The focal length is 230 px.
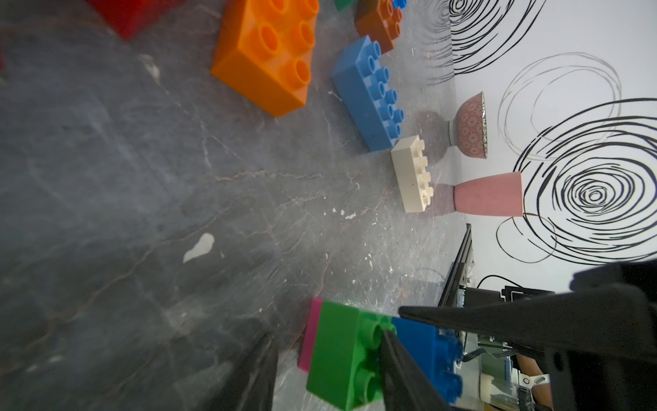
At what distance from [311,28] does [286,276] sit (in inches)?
4.02

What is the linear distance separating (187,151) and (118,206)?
25 mm

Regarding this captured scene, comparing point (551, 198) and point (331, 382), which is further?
point (551, 198)

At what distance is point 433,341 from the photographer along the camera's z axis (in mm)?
96

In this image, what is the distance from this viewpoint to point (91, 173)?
5.9 centimetres

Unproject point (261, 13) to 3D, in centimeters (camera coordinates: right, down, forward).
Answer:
(-2.3, -6.5, 8.2)

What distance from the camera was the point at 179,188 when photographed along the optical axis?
0.074 m

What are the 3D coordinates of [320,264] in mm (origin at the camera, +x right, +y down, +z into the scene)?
(-3, 30, 128)

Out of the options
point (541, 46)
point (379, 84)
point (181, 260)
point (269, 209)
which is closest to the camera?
point (181, 260)

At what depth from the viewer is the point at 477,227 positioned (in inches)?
24.71

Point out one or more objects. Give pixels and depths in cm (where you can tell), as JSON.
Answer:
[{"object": "tabletop", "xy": [142, 178], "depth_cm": 6.7}, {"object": "orange brick", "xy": [270, 53], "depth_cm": 7.9}, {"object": "blue brick", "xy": [426, 348], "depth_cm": 9.6}, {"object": "patterned bowl", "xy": [469, 124], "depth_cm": 41.3}, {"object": "pink brick", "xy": [311, 334]}, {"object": "cream brick", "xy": [412, 174], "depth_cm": 21.5}]

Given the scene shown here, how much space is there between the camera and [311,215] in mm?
125

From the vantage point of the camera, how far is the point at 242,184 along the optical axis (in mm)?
93

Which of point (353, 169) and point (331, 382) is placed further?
point (353, 169)

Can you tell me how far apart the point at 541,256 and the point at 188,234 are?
0.759 metres

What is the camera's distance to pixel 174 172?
0.073m

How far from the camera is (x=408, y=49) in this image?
0.278 m

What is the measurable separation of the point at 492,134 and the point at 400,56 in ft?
1.503
